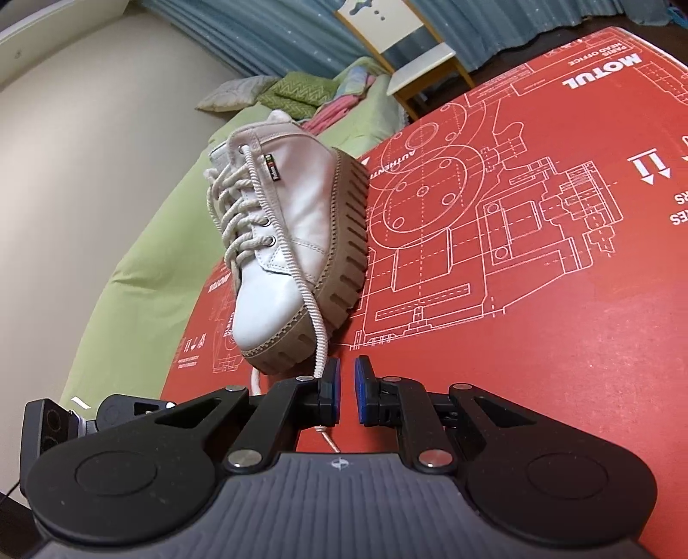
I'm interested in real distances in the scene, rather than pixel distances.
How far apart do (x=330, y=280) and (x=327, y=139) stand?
61.24 inches

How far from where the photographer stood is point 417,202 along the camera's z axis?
0.808ft

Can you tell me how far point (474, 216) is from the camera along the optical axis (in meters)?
0.193

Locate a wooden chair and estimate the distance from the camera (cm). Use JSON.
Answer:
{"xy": [425, 65], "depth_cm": 121.5}

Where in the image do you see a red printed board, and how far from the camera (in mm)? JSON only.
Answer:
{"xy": [516, 322], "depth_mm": 139}

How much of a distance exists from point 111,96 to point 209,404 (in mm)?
2154

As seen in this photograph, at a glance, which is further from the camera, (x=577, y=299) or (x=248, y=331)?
(x=248, y=331)

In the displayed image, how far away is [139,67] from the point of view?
1423 millimetres

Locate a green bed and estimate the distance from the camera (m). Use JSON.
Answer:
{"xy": [142, 258], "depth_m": 1.022}

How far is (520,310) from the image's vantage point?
0.140m

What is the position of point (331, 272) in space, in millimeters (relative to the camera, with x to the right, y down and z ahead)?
(-7, -14, 228)

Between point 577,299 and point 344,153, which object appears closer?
point 577,299

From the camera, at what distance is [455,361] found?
15.5cm

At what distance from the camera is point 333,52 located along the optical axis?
5.898 ft

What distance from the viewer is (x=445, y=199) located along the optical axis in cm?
22.3

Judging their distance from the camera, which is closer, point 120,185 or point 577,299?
point 577,299

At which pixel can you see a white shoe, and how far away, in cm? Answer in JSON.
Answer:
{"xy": [293, 215], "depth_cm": 23.8}

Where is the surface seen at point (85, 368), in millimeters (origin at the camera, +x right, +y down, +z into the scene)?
(-855, 254, 798)

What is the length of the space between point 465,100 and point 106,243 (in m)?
1.523

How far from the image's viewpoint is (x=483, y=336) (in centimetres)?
14.9

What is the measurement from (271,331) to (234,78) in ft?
8.501
